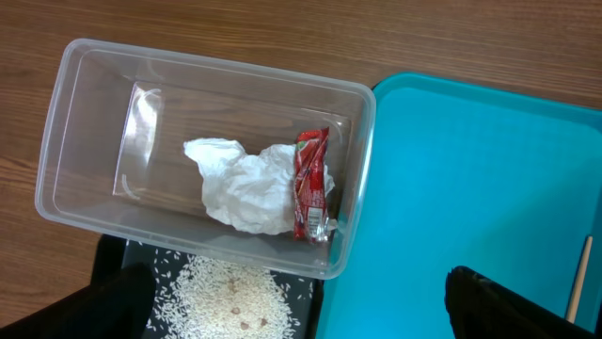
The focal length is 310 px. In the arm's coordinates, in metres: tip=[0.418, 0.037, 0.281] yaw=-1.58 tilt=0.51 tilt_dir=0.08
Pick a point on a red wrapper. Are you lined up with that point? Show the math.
Red wrapper: at (312, 140)
Where the gripper would land: (312, 210)
Error right in the image ≈ 0.000 m
Error up in the image ≈ 0.080 m
Image right, in the arm's axes = (cos(yaw), sin(yaw)) = (cos(-1.58), sin(-1.58)) = (-0.009, -1.000)
Image up, in the arm's axes = (-sin(yaw), cos(yaw)) = (1.000, -0.009)
Move = error right × image right + error up × image up = 0.000 × (-0.009, -1.000) + 0.080 × (1.000, -0.009) = (0.080, -0.001) m
Goal = tip + move = (0.418, 0.037) + (0.080, -0.001) = (0.498, 0.036) m
Distance to move = √(0.080² + (-0.001)²) = 0.080 m
Lined up (within 0.02 m)? 0.080 ≥ 0.02, so no
